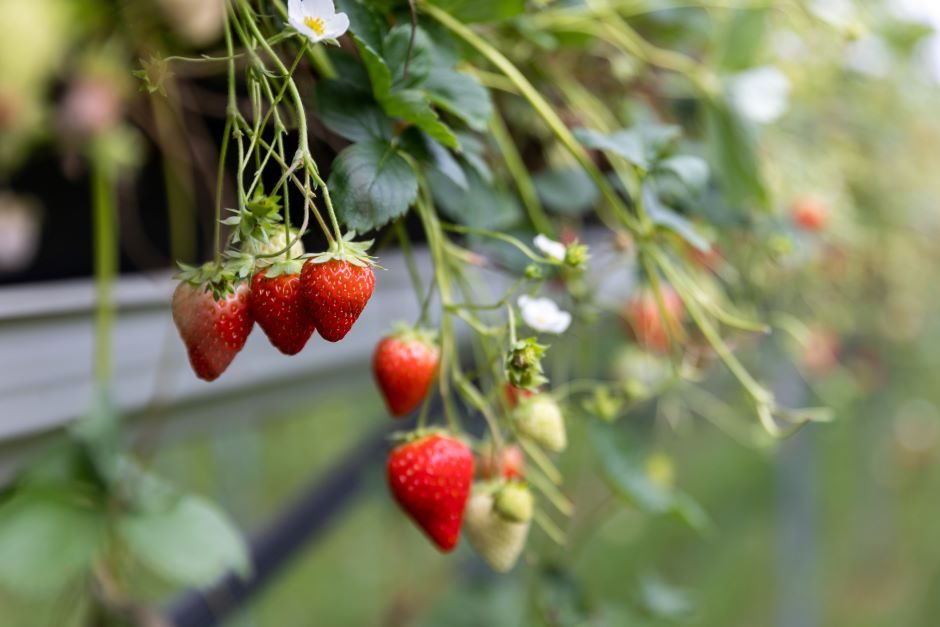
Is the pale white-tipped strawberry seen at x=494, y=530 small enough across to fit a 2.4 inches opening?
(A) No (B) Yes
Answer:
B
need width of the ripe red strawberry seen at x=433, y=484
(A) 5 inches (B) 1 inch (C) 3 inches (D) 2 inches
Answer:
B
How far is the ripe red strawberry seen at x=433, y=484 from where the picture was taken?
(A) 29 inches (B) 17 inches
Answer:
B
